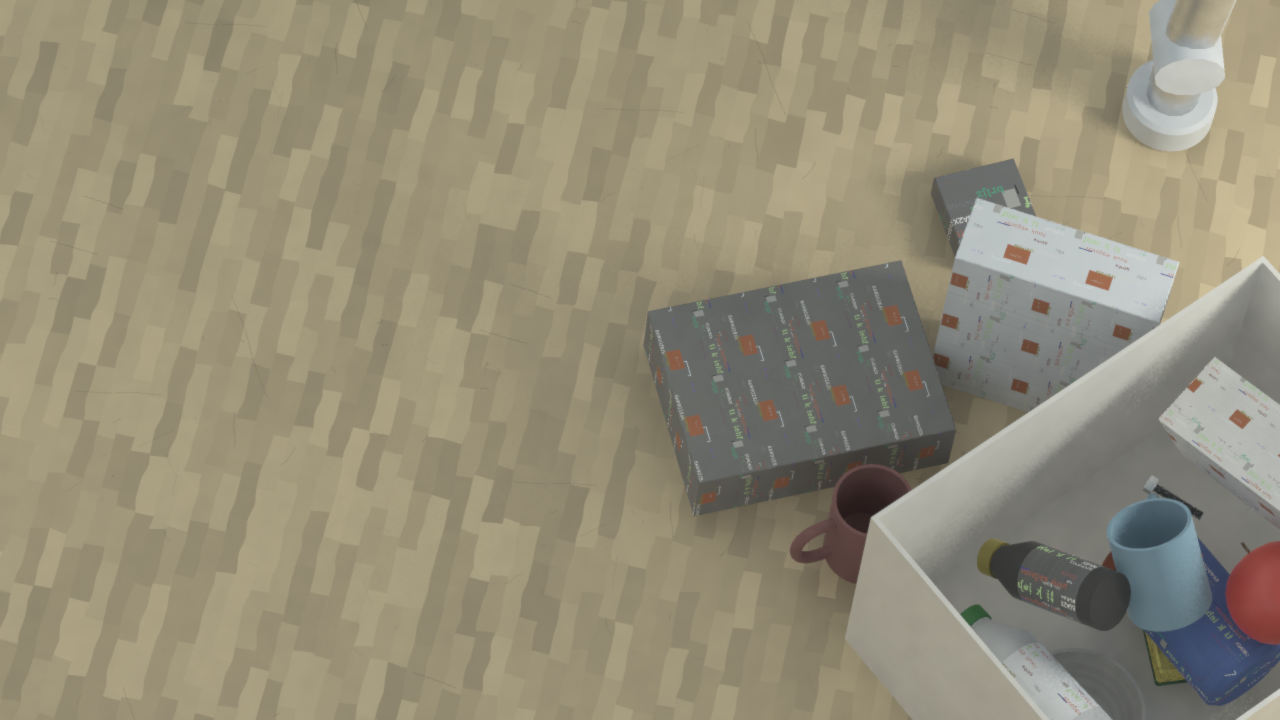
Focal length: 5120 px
How far away from the viewer does point (840, 399) sit?
A) 4.17 meters
B) 2.83 meters
C) 9.08 meters
D) 6.16 meters
A) 4.17 meters
Looking at this photo, what's the depth of the box at (797, 386)?
A) 4.18 meters
B) 2.01 meters
A) 4.18 meters
I want to know how far the mug at (1160, 563) is from the camera.
A) 2.27 meters
B) 3.97 meters
B) 3.97 meters
